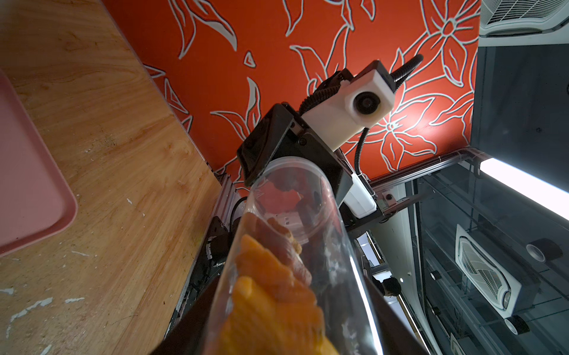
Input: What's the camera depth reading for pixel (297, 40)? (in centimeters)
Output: 58.3 cm
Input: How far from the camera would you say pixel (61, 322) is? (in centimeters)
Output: 22.5 cm
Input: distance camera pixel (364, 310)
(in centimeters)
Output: 9.0 cm
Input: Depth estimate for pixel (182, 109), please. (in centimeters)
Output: 65.7 cm
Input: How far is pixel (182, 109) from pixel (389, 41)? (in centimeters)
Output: 67.8 cm
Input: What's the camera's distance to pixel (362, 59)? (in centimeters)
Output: 61.7 cm
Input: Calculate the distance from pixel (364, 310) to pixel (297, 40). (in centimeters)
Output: 64.7 cm
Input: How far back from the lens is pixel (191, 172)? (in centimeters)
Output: 55.7 cm
